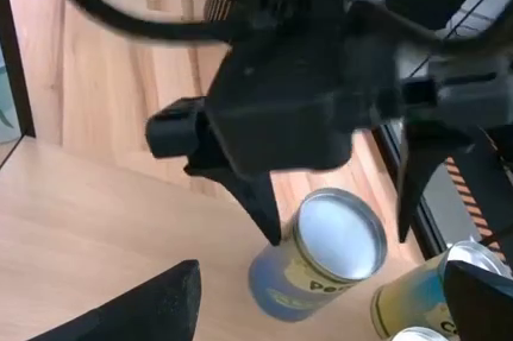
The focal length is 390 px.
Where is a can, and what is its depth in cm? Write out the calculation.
Location: (327, 254)
Endpoints: (285, 227), (347, 289)
Size in the image = √((347 - 285)² + (289 - 227)²) = 88 px
True size ≈ 5.6 cm
Distance = focal length × true size / size in the image = 390 × 5.6 / 88 = 24.8 cm
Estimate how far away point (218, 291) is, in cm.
30.5
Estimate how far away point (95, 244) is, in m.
0.28
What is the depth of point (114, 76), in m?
0.42
